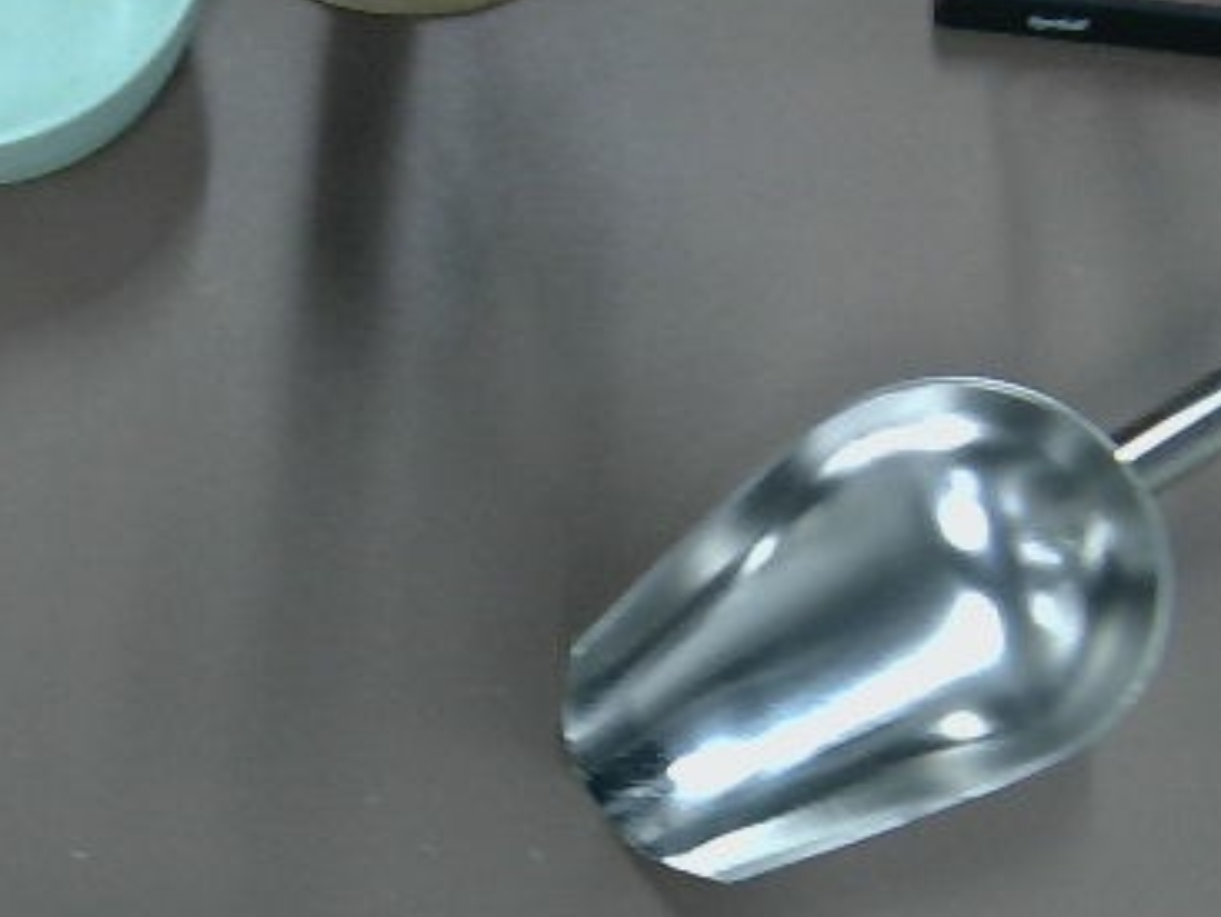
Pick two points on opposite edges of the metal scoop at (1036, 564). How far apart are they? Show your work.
True size ≈ 9.2 cm
Edges: (944, 379), (1114, 719)
Apparent size = √((1114 − 944)² + (719 − 379)²) = 380 px
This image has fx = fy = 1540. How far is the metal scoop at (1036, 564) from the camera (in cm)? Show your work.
Distance from the camera = focal length × true size ÷ apparent size = 1540 × 9.2 ÷ 380 = 37.3 cm
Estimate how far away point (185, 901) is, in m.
0.384
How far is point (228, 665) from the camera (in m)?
0.398
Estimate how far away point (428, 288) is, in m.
0.423
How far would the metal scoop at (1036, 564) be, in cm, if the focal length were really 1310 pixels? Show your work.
Distance from the camera = focal length × true size ÷ apparent size = 1310 × 9.2 ÷ 380 = 31.7 cm
